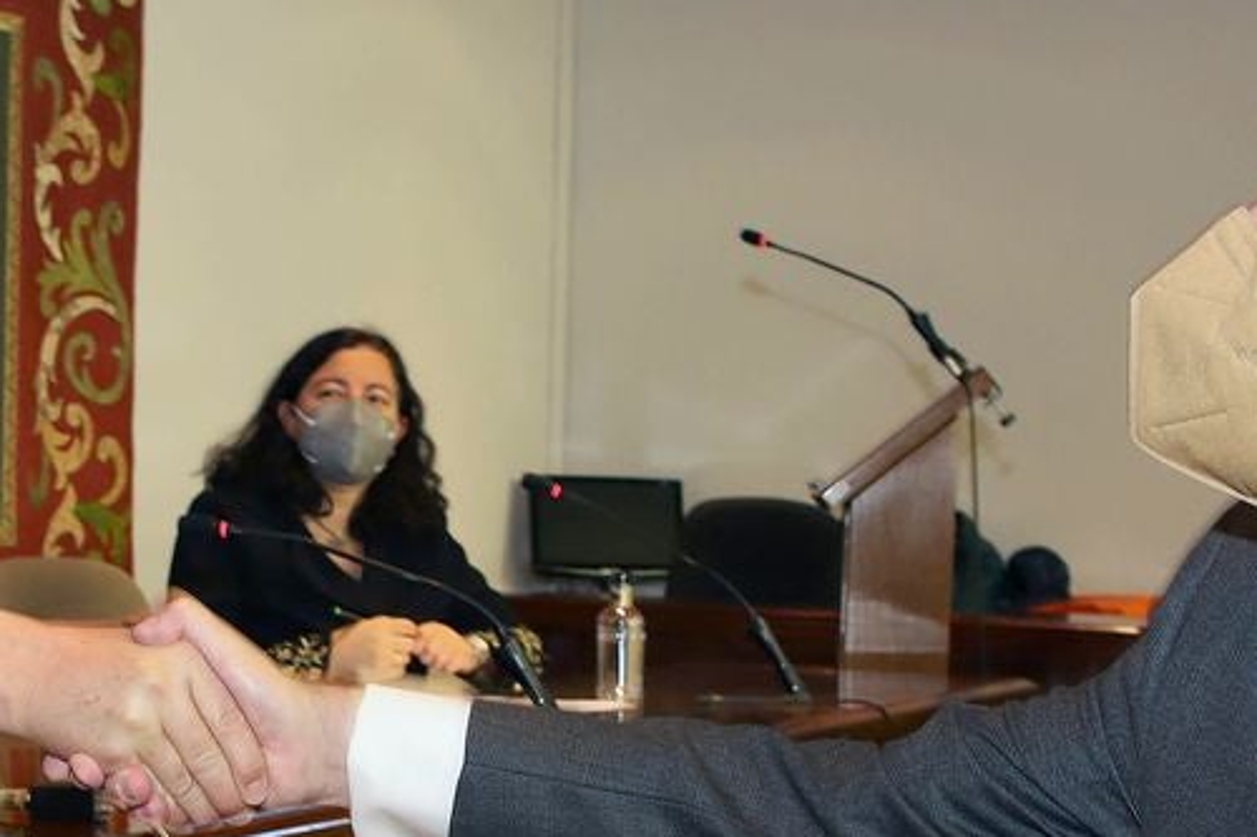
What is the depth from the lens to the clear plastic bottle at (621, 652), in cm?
374.2
